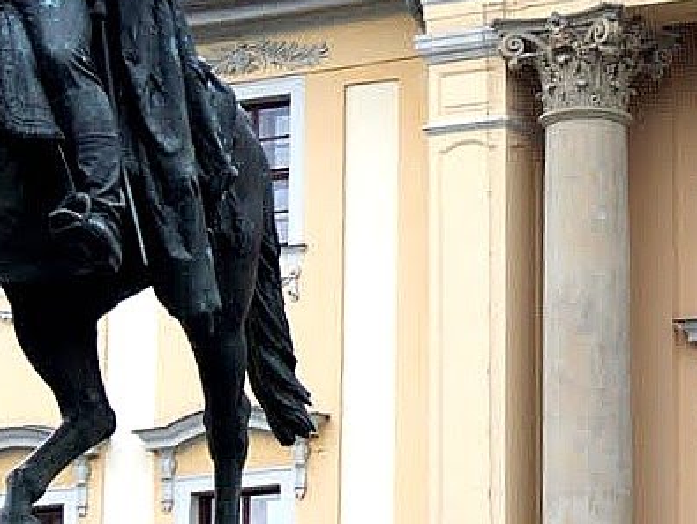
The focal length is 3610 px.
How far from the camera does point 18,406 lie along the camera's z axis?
100ft

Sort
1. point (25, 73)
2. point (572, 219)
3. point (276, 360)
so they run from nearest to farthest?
point (25, 73)
point (276, 360)
point (572, 219)

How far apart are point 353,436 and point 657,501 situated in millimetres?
2670

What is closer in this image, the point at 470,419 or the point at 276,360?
the point at 276,360

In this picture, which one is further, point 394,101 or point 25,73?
point 394,101

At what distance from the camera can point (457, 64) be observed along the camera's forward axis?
2860cm

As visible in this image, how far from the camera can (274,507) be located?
2924 cm

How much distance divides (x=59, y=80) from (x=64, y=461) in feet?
4.20

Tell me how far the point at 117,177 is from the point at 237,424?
1.46 meters

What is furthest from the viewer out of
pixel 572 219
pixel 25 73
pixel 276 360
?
pixel 572 219

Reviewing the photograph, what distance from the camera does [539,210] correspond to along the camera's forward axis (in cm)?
2848

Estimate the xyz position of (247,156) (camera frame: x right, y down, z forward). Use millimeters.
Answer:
(-323, -340, 11584)

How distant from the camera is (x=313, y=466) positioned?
29.2 meters

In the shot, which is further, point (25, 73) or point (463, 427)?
point (463, 427)

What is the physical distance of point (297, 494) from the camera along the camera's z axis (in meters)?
29.1

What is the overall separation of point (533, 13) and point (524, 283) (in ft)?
6.93

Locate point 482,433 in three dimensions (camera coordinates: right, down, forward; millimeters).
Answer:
(1028, 1313, 27645)

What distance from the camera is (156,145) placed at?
10.7m

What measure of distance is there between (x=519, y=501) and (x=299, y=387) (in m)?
15.6

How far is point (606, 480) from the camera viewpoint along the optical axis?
27041mm

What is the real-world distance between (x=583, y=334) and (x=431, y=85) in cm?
270

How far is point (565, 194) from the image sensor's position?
27.7 m

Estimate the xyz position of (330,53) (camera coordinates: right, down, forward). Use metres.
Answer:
(-0.15, -1.73, 29.98)
